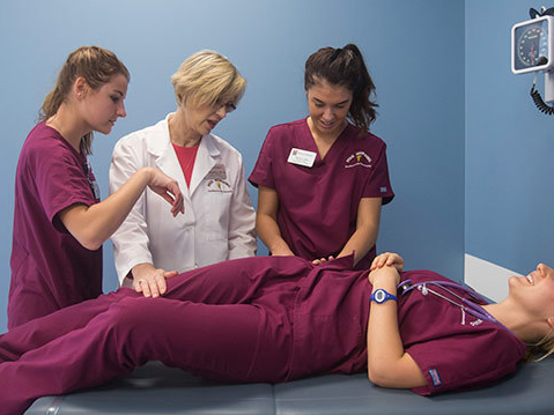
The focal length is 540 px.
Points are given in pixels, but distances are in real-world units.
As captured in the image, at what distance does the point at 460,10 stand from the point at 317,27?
655mm

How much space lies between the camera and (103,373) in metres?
1.21

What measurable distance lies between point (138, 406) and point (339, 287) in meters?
0.58

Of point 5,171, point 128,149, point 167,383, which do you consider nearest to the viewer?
point 167,383

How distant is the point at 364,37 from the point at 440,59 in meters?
0.36

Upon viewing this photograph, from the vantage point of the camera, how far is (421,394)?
1.21 m

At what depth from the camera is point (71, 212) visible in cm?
138

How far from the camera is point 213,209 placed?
1.94 m

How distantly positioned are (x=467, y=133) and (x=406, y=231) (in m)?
0.52

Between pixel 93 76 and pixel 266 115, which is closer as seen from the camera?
pixel 93 76

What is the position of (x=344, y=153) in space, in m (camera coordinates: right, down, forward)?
(0.25, -0.20, 2.01)

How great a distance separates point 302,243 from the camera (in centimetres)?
204

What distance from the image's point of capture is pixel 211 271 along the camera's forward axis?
1.49 m

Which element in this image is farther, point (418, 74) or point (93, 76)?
point (418, 74)

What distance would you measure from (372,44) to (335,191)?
0.81 m

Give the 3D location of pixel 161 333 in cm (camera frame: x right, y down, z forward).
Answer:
(-26, 28, 121)

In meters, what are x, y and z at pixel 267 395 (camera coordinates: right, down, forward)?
(-0.02, 0.42, 1.21)

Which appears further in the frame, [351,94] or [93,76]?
[351,94]

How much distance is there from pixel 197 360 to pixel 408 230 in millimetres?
1519

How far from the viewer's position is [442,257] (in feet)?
8.32

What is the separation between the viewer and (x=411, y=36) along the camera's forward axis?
95.9 inches

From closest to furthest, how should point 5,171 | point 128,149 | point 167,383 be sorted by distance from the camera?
point 167,383 < point 128,149 < point 5,171

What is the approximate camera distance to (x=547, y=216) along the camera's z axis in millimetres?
1849
